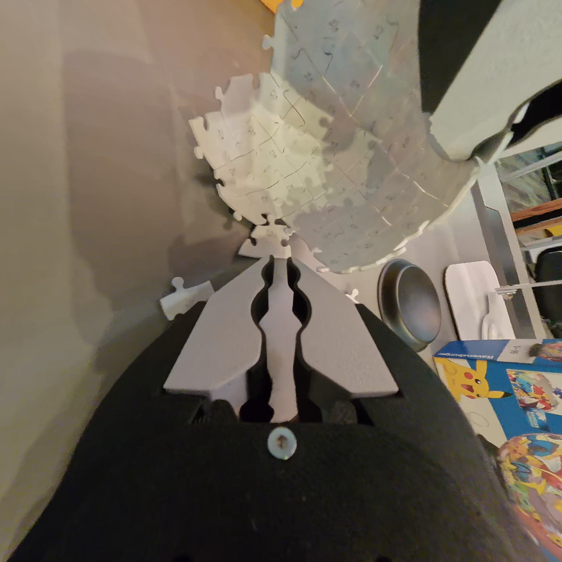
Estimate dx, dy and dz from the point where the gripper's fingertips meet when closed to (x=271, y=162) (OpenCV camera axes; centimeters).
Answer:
(-0.7, -6.2, -0.1)

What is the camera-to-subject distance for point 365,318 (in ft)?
0.289

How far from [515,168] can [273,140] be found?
524.2cm

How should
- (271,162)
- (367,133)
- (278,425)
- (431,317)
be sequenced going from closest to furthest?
1. (278,425)
2. (367,133)
3. (271,162)
4. (431,317)

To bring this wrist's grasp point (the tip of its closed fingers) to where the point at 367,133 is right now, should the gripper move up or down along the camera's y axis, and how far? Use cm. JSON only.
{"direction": "up", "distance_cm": 6.7}

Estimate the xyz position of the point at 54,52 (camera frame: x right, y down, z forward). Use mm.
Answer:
(-111, -112, 116)

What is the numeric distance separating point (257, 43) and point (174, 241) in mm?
188

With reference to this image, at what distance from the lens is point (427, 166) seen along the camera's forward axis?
4.26 inches

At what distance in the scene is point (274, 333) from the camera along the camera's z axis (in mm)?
150

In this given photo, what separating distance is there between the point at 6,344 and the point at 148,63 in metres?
0.164

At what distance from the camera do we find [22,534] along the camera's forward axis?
82mm

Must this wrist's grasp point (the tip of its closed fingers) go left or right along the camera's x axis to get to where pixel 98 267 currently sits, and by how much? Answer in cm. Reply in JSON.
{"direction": "left", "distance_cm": 8.5}

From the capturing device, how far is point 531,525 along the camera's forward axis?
0.644ft

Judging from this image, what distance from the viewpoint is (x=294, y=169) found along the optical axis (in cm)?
15.4

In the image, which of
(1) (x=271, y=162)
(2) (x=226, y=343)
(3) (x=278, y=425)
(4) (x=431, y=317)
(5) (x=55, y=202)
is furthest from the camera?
(4) (x=431, y=317)

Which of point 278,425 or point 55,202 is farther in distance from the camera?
point 55,202

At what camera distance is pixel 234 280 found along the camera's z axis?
0.355 feet

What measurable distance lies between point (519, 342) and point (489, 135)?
0.715 feet

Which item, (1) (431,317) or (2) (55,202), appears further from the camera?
(1) (431,317)

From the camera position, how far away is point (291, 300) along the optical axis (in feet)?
0.529

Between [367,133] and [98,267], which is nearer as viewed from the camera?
[98,267]

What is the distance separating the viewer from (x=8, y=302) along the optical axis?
0.091 meters

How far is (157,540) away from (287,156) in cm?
16.8

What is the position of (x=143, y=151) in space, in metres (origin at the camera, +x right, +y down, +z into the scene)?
(-0.075, -0.071, 0.129)

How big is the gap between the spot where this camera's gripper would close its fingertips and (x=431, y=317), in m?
0.168

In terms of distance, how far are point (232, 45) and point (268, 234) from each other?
0.151 meters

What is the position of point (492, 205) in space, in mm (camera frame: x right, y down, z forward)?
(394, -141, 439)
